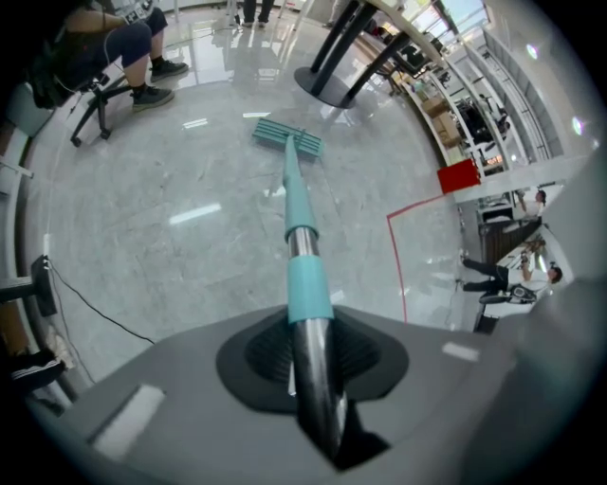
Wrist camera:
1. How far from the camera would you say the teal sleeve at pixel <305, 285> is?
8.4 centimetres.
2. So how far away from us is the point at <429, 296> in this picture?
109.7 centimetres.
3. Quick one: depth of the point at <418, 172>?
116.2 centimetres.
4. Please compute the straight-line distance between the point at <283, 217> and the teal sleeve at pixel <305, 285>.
55.8 centimetres.
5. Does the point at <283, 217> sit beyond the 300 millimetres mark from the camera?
Yes.
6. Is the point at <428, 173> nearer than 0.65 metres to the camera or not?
No.
